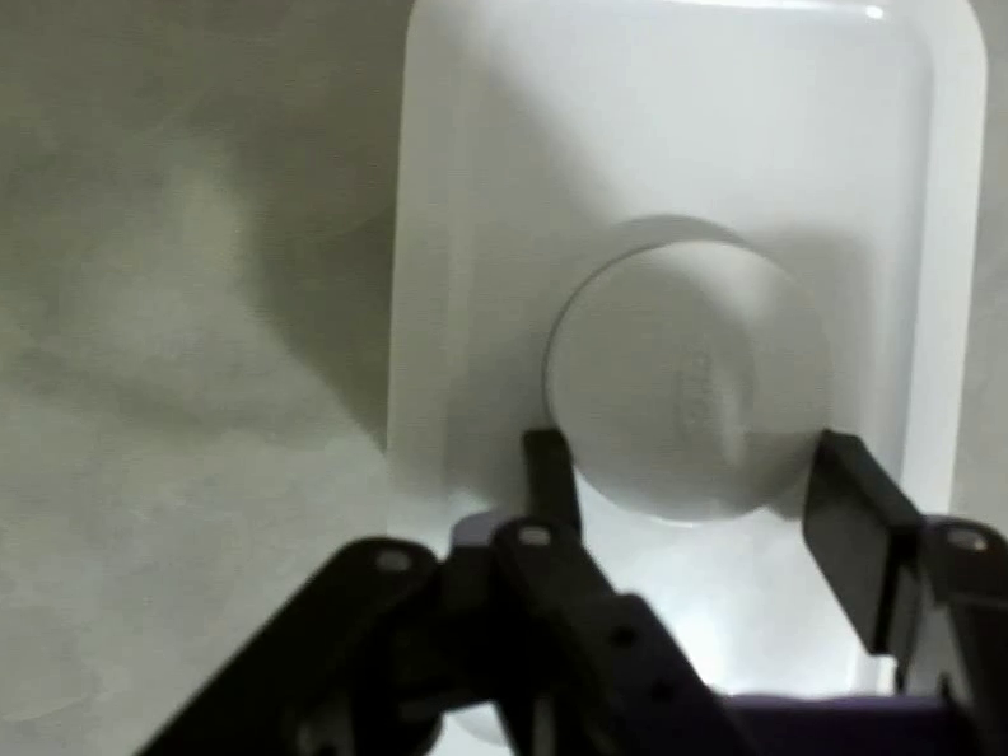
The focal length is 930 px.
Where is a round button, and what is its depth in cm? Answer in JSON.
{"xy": [663, 358], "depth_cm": 16.2}
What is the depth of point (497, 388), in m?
0.169
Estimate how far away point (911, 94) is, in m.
0.168
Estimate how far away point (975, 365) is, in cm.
34.8
